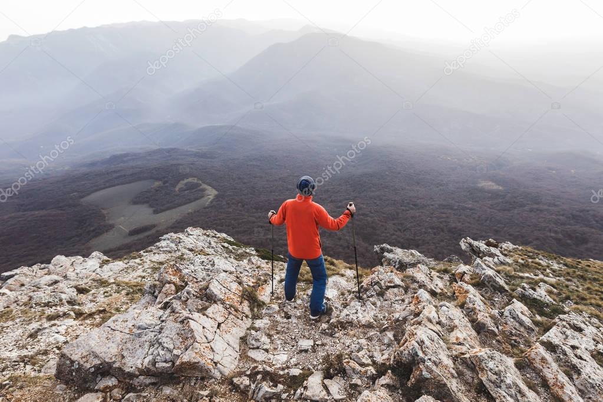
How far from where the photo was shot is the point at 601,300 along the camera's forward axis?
31.6ft

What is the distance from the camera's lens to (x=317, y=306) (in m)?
7.12

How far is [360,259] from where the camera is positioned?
3609cm

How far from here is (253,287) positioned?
931 centimetres

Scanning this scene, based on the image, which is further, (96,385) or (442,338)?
(442,338)

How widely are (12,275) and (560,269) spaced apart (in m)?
27.4

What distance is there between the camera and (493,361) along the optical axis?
17.3 ft

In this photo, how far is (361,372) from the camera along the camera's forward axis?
17.5 ft

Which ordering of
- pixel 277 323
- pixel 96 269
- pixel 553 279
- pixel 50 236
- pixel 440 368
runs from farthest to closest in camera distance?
pixel 50 236 > pixel 96 269 > pixel 553 279 > pixel 277 323 > pixel 440 368

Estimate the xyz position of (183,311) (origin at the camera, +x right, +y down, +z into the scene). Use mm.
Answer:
(-2901, 2720, 6574)

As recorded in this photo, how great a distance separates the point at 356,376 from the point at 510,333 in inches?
177

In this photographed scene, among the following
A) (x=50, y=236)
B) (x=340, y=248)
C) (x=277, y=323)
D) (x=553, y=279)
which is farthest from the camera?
(x=50, y=236)

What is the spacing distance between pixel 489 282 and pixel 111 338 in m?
11.5

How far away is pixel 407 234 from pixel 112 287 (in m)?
49.1

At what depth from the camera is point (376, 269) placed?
39.7 feet

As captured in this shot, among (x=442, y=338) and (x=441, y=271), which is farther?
(x=441, y=271)

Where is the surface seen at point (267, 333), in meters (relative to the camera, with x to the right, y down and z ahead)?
(-0.85, 3.35, 6.72)

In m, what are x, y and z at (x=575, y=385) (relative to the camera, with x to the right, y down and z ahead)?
(5.68, 3.83, 5.54)

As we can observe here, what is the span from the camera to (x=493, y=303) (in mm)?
8695

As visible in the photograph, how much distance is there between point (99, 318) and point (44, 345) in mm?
1325

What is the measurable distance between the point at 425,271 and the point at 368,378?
6.59 meters

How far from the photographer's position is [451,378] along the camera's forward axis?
4.97 metres

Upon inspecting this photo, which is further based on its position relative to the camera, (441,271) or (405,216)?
(405,216)
